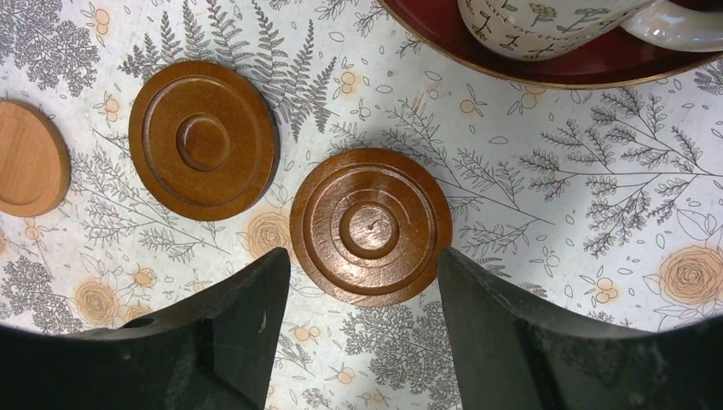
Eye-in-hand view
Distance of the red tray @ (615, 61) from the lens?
About 202 mm from the camera.
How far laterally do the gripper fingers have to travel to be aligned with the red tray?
Just about 140 mm right.
